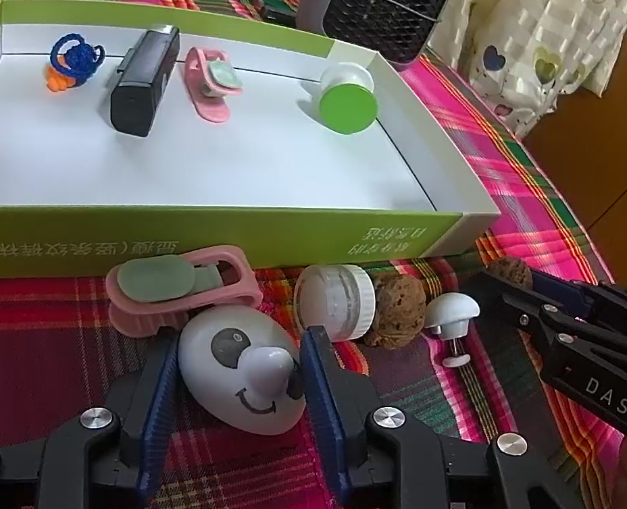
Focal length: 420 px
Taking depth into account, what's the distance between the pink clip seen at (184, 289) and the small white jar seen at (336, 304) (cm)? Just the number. 4.8
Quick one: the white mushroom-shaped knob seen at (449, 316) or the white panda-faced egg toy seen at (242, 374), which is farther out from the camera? white mushroom-shaped knob
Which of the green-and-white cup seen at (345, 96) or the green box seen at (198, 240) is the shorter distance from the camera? green box
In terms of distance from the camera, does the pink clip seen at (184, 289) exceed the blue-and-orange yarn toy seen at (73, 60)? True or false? False.
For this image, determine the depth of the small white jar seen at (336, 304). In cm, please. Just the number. 13.2
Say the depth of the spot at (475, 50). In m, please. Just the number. 0.691
